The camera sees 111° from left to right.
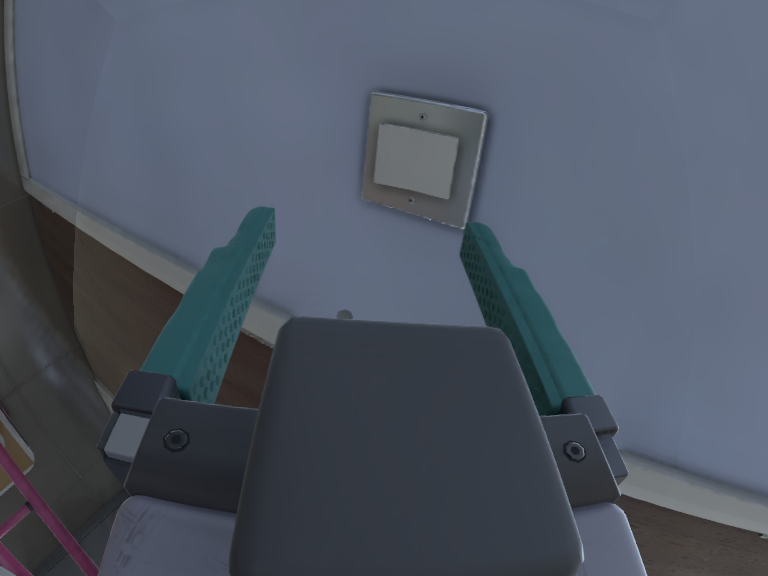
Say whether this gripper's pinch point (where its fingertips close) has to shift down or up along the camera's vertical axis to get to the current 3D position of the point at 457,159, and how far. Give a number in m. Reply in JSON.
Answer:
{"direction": "up", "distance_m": 0.062}

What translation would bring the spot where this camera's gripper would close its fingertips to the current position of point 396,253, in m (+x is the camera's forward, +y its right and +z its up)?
(0.158, 0.016, 0.004)

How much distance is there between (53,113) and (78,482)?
157.9 centimetres

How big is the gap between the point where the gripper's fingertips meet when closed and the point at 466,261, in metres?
0.043

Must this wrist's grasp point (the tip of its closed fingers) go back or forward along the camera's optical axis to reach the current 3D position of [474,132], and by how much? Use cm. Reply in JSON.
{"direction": "forward", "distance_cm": 7.2}

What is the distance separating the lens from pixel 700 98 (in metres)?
0.164

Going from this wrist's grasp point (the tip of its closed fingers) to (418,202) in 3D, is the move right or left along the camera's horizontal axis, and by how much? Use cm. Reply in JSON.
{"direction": "right", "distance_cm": 3.1}

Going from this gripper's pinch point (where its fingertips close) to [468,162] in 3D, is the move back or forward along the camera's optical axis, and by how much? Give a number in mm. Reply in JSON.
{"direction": "forward", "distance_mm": 84}

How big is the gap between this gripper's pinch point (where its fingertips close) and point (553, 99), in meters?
0.154

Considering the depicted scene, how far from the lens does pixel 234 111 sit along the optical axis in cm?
33.6

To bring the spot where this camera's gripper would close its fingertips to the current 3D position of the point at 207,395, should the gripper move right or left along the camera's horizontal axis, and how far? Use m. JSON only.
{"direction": "left", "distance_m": 0.036}

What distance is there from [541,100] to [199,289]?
8.80 inches

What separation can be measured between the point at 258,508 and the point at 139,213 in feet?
1.995

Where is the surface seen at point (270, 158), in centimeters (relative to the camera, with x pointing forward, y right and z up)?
(34.2, -10.5, 11.9)

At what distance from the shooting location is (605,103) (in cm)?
19.8

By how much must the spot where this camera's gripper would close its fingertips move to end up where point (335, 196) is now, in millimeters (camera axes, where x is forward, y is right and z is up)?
(161, -35, 53)

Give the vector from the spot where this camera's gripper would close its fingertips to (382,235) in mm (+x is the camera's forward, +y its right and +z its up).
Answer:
(157, 5, 19)

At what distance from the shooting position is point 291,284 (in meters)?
0.405

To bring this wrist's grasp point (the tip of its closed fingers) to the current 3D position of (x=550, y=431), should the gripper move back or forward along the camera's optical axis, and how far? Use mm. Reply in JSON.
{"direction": "back", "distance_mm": 103}

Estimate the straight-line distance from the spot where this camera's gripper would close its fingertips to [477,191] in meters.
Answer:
0.131
